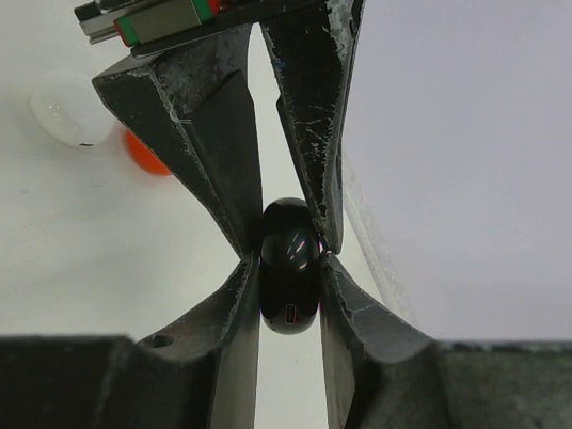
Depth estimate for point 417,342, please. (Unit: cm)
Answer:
7.1 cm
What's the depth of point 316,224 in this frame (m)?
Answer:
0.136 m
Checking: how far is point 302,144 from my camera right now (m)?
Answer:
0.118 m
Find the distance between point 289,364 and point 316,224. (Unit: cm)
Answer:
24.8 cm
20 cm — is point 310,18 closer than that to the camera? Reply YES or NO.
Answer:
YES
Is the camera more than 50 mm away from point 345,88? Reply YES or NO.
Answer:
YES
